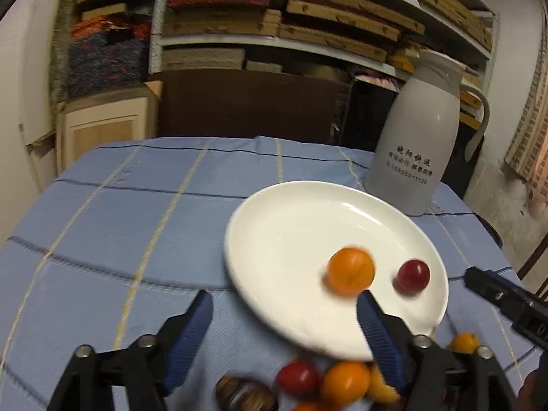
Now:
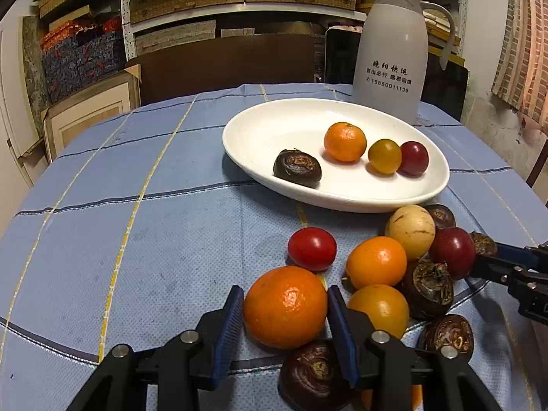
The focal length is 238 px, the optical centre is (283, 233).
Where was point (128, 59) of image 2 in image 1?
[151, 72]
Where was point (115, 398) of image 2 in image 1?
on the gripper
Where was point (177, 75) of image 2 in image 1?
[196, 101]
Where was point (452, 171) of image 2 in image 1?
[450, 281]
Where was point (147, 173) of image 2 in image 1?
[146, 248]
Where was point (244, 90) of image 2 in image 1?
[259, 144]
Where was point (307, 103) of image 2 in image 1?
[321, 189]
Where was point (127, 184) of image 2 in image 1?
[125, 254]
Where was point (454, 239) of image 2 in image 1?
hidden
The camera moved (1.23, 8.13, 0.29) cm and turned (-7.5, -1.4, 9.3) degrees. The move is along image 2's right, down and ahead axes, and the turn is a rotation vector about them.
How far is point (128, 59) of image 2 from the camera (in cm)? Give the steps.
Match in image 1: (151, 72)
Lens distortion: too large to triangulate
Depth ≈ 70.4 cm
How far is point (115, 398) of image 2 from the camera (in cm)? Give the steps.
Match in image 1: it moves with the camera, so can't triangulate
Depth ≈ 4.3 cm
